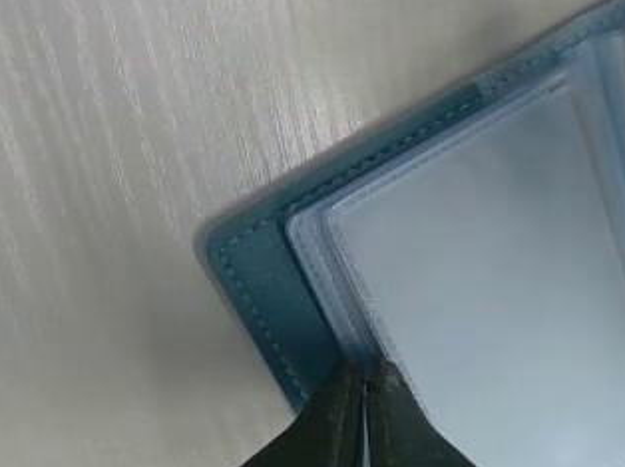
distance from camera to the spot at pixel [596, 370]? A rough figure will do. 7 in.
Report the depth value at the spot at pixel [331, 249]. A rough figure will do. 5 in.
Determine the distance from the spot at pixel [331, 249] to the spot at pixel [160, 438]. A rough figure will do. 2 in.
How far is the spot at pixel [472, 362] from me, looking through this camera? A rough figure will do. 6 in.
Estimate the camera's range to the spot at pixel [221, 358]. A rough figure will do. 6 in.
